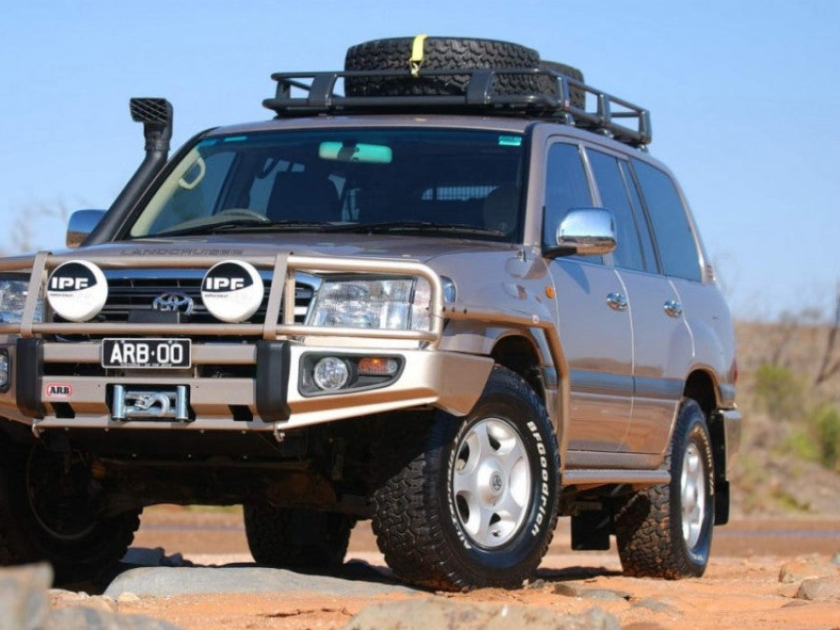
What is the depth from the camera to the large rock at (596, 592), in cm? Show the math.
Edges: (553, 587), (631, 597)
True size across the view ≈ 31.7 cm
Size in pixels = √((631 − 553)² + (597 − 587)²) = 79 px
Focal length ≈ 2600 px
Depth = focal length × true size ÷ size in pixels = 2600 × 31.7 ÷ 79 = 1043.3 cm
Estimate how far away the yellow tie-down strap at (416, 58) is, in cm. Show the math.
Edges: (420, 34), (413, 76)
True size across the view ≈ 20.8 cm
Size in pixels = √((420 − 413)² + (76 − 34)²) = 43 px
Depth = focal length × true size ÷ size in pixels = 2600 × 20.8 ÷ 43 = 1257.7 cm
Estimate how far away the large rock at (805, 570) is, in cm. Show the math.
Edges: (778, 581), (839, 571)
True size across the view ≈ 31.6 cm
Size in pixels = √((839 − 778)² + (581 − 571)²) = 62 px
Depth = focal length × true size ÷ size in pixels = 2600 × 31.6 ÷ 62 = 1325.2 cm
